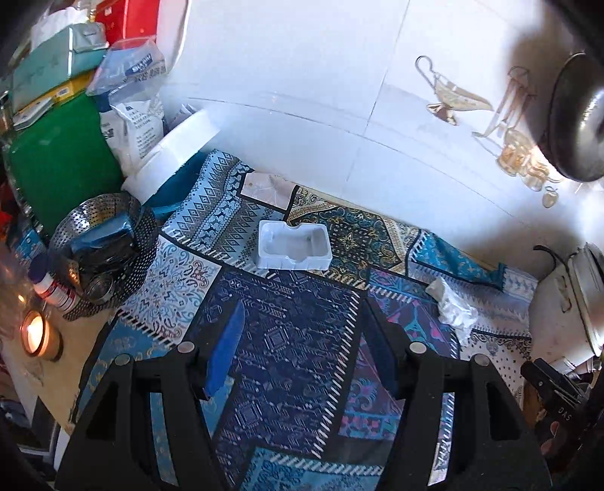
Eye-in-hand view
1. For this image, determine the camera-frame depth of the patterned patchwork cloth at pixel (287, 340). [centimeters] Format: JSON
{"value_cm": 28}
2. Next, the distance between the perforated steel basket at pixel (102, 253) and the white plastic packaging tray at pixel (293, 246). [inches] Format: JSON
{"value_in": 12}
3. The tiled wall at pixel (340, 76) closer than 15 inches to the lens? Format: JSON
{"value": true}
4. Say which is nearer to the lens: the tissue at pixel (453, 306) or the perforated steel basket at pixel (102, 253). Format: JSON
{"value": "perforated steel basket"}
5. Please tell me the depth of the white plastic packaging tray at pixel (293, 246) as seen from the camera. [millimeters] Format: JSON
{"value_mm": 365}
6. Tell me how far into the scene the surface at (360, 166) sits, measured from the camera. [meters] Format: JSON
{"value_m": 0.35}
